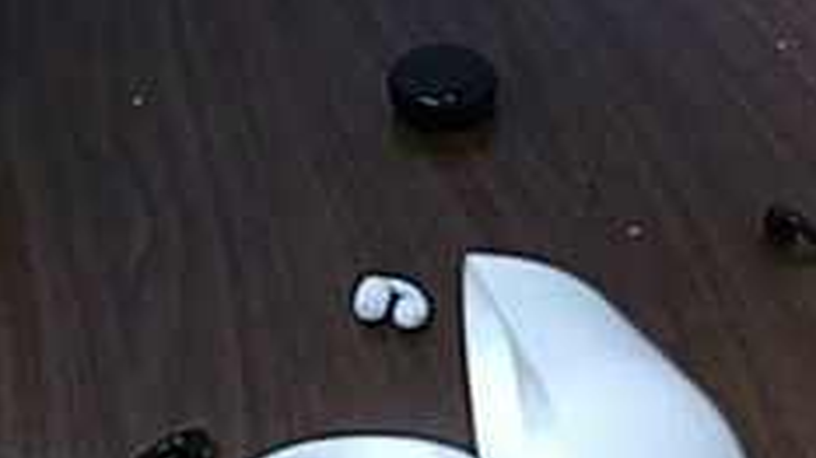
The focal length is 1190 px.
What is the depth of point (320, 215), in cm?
49.8
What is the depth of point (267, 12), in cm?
62.1
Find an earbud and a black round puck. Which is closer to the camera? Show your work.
Earbud: pixel (383, 298), depth ≈ 44.4 cm
Black round puck: pixel (439, 85), depth ≈ 53.3 cm
Depths: 44.4 < 53.3
Closer to the camera: earbud
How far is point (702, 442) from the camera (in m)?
0.077
